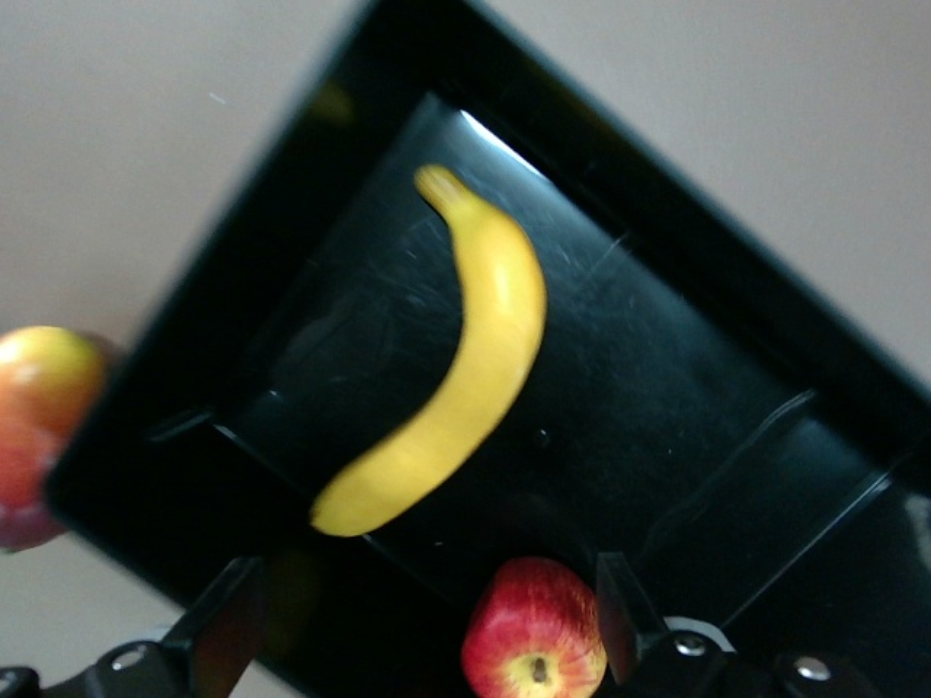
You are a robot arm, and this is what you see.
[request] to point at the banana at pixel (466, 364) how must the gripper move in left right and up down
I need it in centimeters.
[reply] right 0.8; up 5.0
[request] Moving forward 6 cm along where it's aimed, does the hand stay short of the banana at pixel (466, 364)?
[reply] yes
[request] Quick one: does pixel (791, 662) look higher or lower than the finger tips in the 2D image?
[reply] lower
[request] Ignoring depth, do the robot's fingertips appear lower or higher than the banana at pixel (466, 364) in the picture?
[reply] lower
